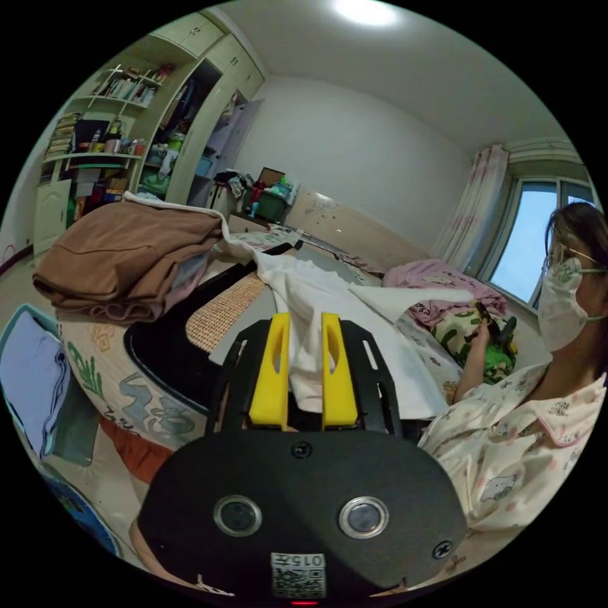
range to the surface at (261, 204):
8.1 feet.
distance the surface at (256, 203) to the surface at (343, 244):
5.3 feet.
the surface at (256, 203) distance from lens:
7.8 feet.
